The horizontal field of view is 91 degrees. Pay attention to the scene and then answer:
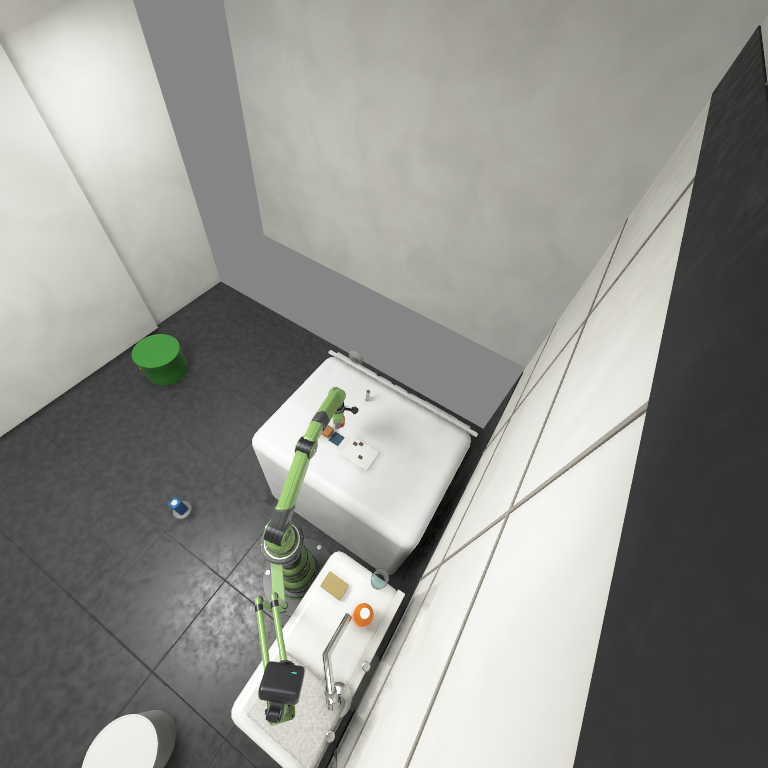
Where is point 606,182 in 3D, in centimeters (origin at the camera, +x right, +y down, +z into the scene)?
(128.1, -116.0, 214.9)

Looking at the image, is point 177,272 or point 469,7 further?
point 177,272

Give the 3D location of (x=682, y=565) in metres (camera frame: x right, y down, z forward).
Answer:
(0.195, 0.119, 0.244)

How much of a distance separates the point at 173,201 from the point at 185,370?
1271mm

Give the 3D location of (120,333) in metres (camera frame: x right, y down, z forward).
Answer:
(-2.048, -0.392, 2.901)

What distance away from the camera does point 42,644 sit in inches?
76.43

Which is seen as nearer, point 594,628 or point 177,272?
point 594,628

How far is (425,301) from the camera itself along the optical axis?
3.50 metres

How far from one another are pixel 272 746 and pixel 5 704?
5.521ft

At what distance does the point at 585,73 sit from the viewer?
6.202 feet

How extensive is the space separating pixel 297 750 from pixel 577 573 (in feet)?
4.11

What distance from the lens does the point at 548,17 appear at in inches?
71.90

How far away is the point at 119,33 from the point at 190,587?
312.5 centimetres

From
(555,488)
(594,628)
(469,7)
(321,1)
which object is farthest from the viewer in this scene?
(321,1)

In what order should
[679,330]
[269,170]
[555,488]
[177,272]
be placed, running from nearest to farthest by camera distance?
[679,330] → [555,488] → [177,272] → [269,170]

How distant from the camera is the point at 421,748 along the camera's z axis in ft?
1.72

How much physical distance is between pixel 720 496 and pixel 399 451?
1.64 meters

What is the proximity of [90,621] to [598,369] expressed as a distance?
8.924 ft

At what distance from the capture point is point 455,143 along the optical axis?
2.44 m

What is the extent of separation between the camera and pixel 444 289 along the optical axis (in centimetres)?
328.7

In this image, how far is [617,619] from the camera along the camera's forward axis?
0.904ft

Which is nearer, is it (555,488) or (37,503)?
(555,488)

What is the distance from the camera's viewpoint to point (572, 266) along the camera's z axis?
257.0 centimetres
